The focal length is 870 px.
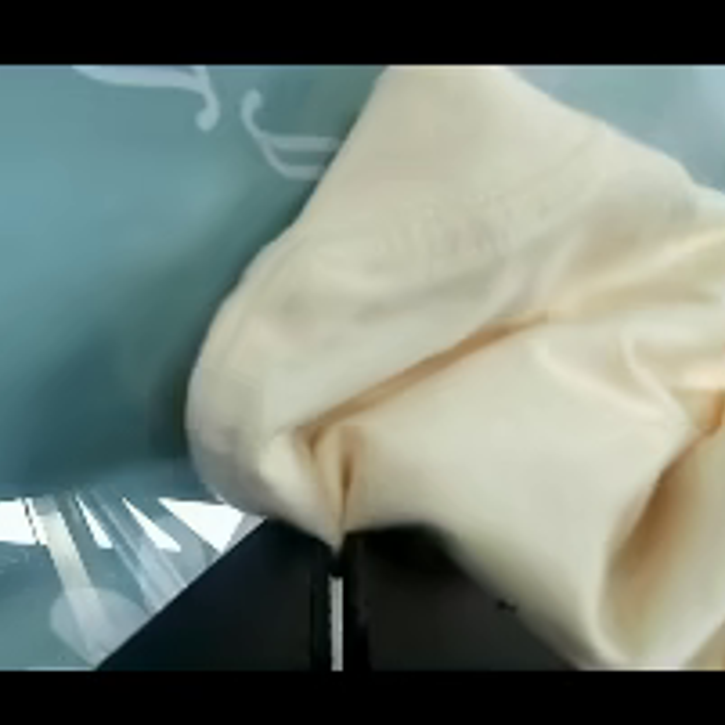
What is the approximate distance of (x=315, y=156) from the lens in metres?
0.141

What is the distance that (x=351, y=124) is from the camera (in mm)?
142

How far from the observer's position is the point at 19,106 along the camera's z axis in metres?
0.107

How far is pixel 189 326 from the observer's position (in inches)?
5.49

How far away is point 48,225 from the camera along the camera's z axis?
0.117 m

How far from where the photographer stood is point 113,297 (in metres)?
0.128

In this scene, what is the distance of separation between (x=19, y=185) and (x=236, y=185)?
33mm

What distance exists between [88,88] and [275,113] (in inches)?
1.18

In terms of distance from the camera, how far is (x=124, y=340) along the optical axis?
133mm

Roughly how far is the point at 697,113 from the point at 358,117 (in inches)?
4.09

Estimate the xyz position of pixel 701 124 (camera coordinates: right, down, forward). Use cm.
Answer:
(8.0, -5.6, 20.8)

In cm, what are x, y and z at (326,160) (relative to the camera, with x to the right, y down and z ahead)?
(-0.6, -3.3, 14.3)

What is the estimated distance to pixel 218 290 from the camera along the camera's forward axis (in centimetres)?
14.0

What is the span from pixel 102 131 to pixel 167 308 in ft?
0.099

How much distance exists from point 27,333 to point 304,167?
0.165 ft

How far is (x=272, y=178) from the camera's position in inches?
5.38

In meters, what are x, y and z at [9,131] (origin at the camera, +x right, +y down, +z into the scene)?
(-0.044, -0.029, 0.108)
